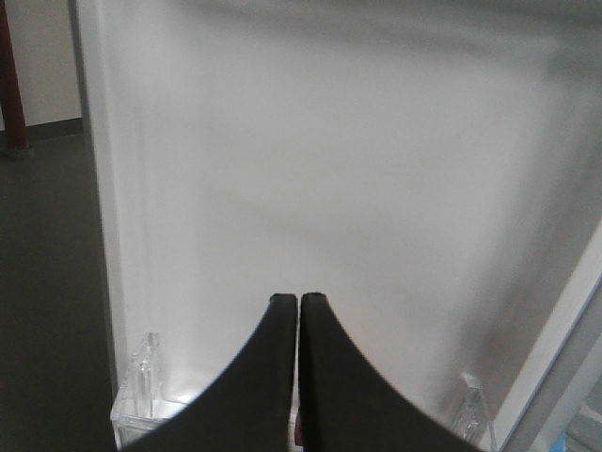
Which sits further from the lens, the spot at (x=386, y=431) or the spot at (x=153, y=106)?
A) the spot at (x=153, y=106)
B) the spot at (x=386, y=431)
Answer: A
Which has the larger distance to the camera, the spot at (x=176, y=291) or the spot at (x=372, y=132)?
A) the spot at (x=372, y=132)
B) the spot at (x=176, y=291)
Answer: B
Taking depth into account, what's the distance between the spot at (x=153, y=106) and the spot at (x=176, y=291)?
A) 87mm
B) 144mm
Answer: B
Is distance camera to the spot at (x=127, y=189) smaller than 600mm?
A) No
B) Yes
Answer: B
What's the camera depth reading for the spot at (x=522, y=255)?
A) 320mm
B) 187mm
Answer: A
